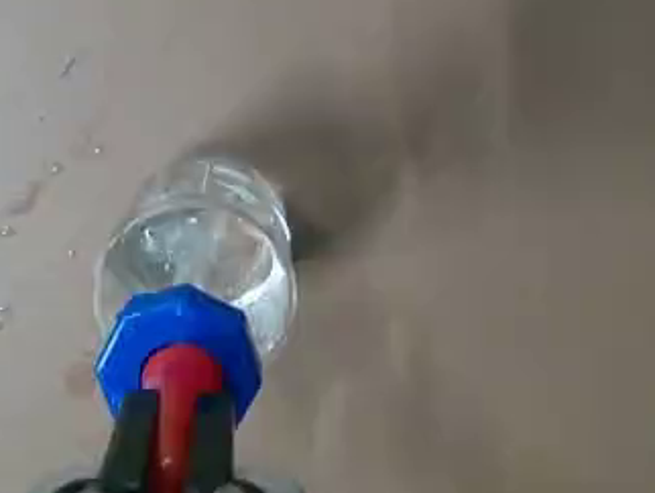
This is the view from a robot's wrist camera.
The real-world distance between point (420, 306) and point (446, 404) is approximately 4.1 centimetres.
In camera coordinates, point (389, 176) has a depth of 27.4 centimetres.
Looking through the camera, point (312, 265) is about 28.2 centimetres away.
